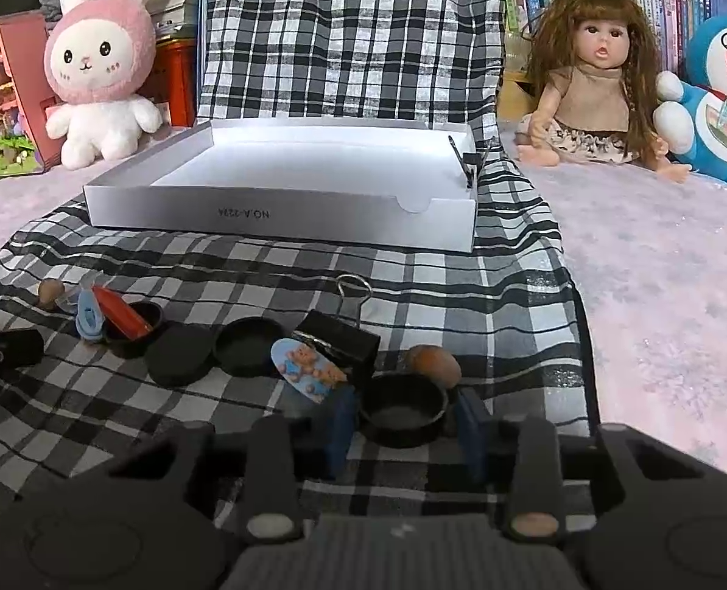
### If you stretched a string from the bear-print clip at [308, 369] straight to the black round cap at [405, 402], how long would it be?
Around 4.0 centimetres

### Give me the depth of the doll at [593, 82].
Around 43.0 centimetres

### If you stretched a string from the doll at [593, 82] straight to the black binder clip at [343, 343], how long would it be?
Around 45.1 centimetres

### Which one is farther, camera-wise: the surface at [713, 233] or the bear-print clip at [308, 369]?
The surface at [713, 233]

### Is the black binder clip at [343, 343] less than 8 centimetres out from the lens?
Nope

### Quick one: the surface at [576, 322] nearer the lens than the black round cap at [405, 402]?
Nope

